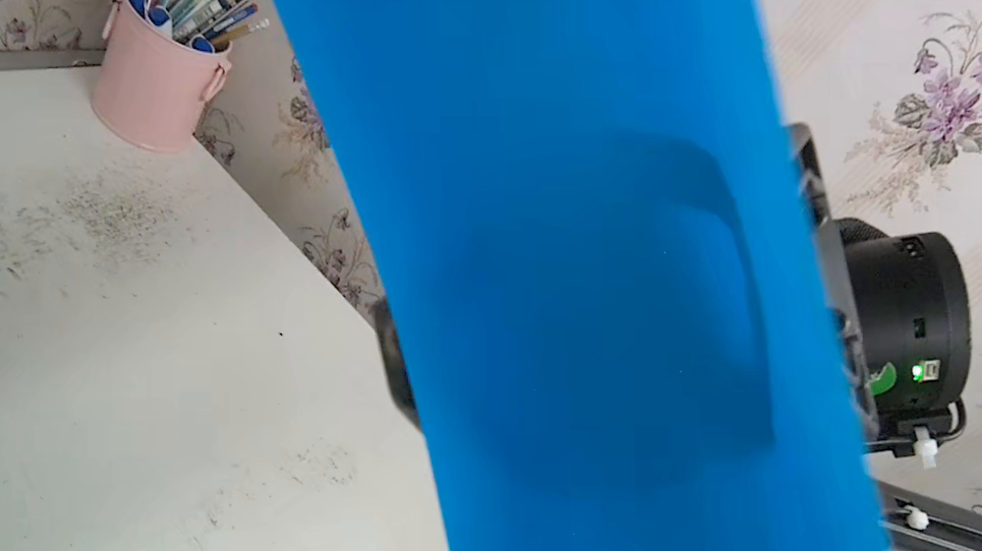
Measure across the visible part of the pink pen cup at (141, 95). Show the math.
Real size ~ 10.7 cm
Edge pixels: (121, 136), (170, 38)
Apparent size = sqrt((170 - 121)**2 + (136 - 38)**2) = 110 px
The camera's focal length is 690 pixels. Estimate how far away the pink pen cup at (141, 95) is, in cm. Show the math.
Depth = focal length * real size / apparent size = 690 * 10.7 / 110 = 67.1 cm
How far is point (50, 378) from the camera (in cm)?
49.1
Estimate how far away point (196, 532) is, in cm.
49.4
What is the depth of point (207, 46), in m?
0.656
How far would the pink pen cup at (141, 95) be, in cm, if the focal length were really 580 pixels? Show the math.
Depth = focal length * real size / apparent size = 580 * 10.7 / 110 = 56.4 cm
